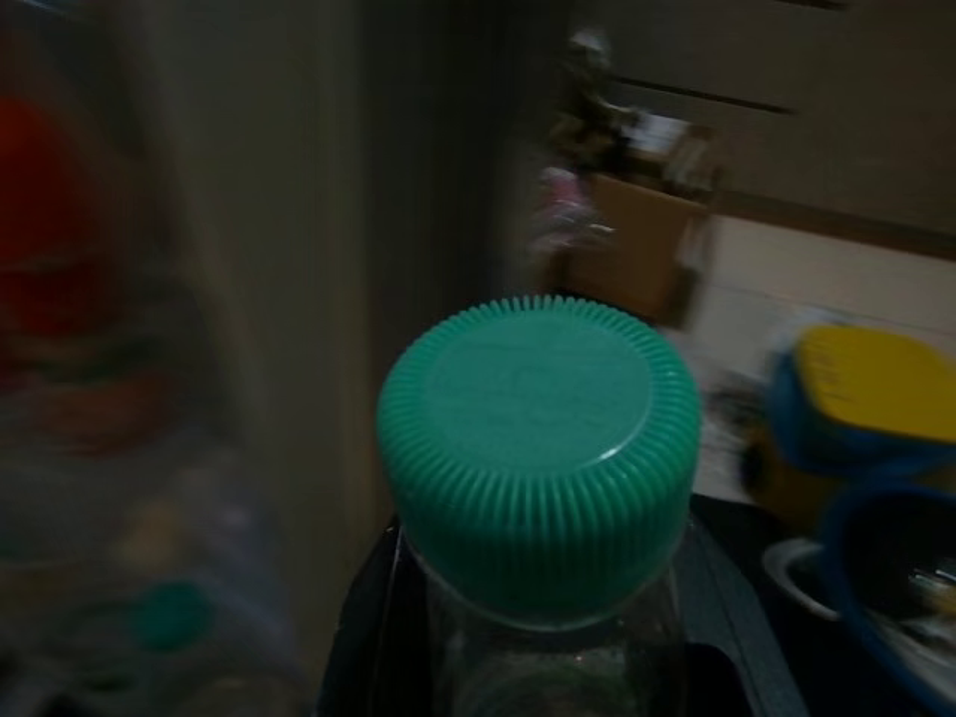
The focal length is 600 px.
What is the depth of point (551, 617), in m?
0.063
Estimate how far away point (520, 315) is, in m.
0.073
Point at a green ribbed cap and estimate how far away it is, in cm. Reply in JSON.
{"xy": [539, 418], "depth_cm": 6.2}
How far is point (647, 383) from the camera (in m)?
0.065
